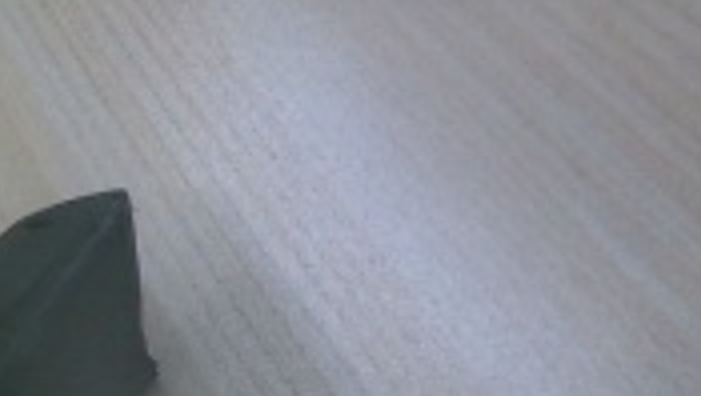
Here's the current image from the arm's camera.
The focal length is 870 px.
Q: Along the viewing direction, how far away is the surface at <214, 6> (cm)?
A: 13.3 centimeters
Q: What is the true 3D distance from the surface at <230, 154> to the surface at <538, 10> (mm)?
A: 51 millimeters
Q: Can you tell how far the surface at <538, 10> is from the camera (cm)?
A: 13.0 centimeters
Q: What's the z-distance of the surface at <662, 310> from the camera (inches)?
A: 4.2 inches
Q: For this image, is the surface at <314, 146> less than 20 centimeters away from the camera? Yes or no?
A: yes
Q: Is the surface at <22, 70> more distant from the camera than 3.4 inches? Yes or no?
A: yes
